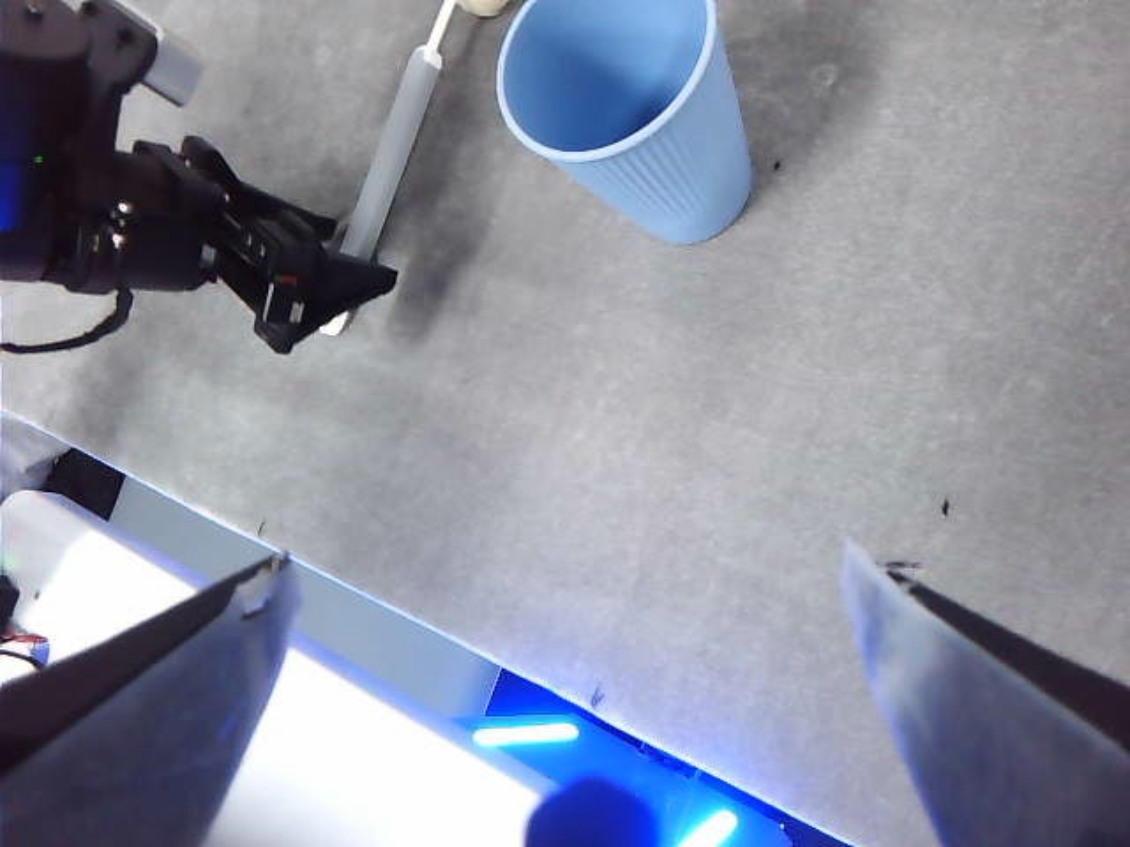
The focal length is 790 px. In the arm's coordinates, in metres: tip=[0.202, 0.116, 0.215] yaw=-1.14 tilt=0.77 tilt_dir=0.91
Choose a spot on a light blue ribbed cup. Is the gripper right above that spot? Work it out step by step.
Light blue ribbed cup: at (618, 92)
Going straight down, the gripper lands at: (788, 629)
Offset right in the picture: about -0.049 m
Offset up in the picture: about 0.226 m
Picture right, in the arm's axes = (cos(yaw), sin(yaw)) = (cos(-1.14), sin(-1.14)) = (0.418, -0.909)
Picture up, in the arm's axes = (-sin(yaw), cos(yaw)) = (0.909, 0.418)
Move = offset right * picture right + offset up * picture up = -0.049 * (0.418, -0.909) + 0.226 * (0.909, 0.418) = (0.185, 0.139) m
Goal = tip + move = (0.202, 0.116) + (0.185, 0.139) = (0.387, 0.255) m
Distance to move = sqrt(0.185^2 + 0.139^2) = 0.231 m
Lined up (within 0.02 m)? 0.231 >= 0.02, so no
